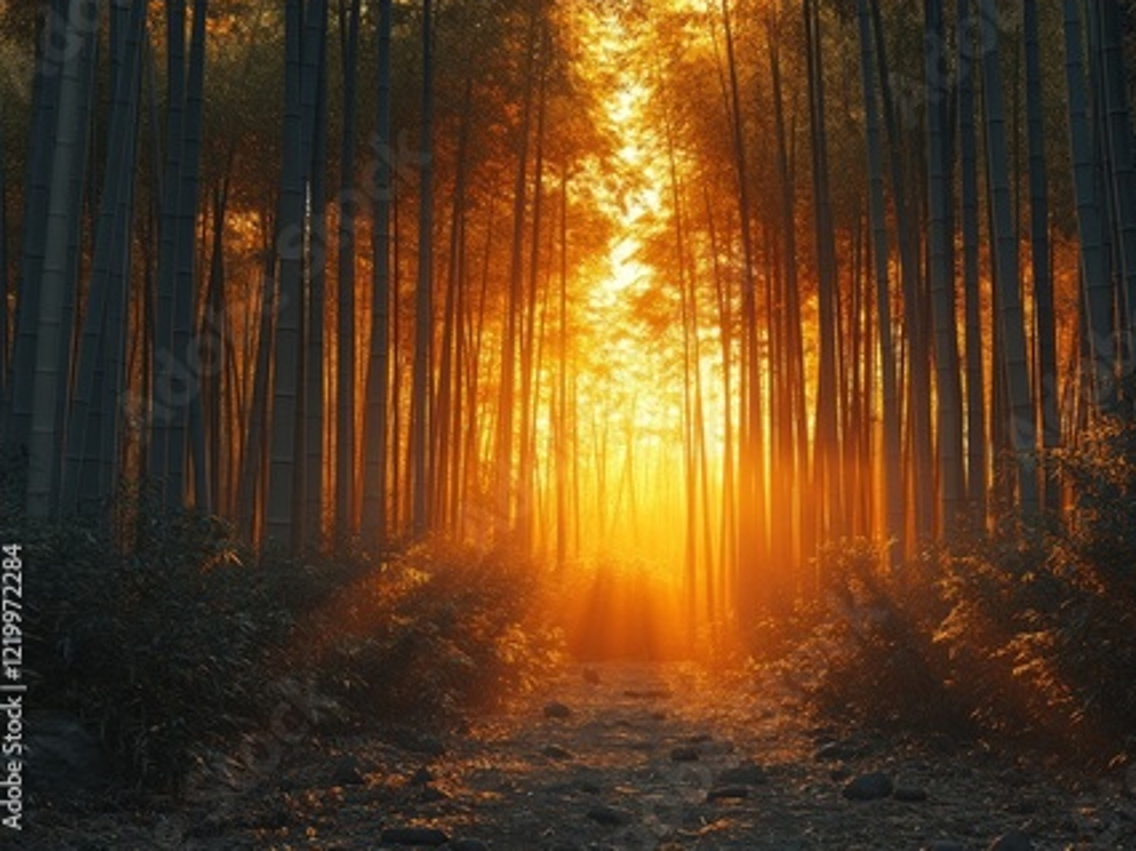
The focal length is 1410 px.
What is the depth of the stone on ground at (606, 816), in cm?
583.4
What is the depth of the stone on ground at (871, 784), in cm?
618.4
